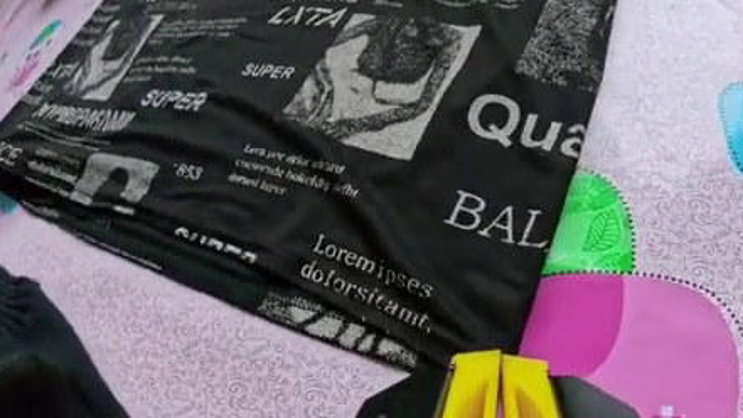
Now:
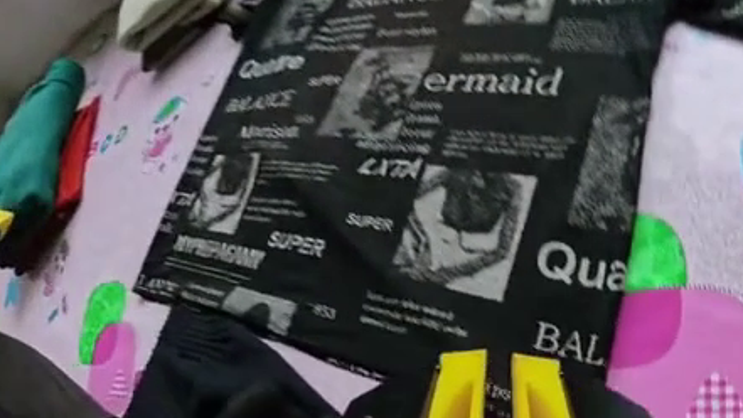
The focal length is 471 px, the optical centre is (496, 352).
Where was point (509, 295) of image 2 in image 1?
[422, 154]
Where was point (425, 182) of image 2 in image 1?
[345, 31]
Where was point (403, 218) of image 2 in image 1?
[309, 66]
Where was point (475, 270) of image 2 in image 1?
[385, 124]
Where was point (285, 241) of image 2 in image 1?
[162, 99]
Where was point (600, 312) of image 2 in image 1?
[551, 180]
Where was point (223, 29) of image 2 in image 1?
out of view
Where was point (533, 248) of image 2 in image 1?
[468, 101]
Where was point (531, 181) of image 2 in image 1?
[476, 32]
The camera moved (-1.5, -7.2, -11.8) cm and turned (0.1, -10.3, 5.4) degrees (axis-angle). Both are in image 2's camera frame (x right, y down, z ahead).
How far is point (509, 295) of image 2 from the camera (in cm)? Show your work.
In image 1: (422, 154)
Lens distortion: too large to triangulate
Estimated depth ≈ 39.9 cm
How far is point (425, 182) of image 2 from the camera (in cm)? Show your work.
In image 1: (345, 31)
Lens distortion: too large to triangulate
Estimated depth ≈ 44.1 cm
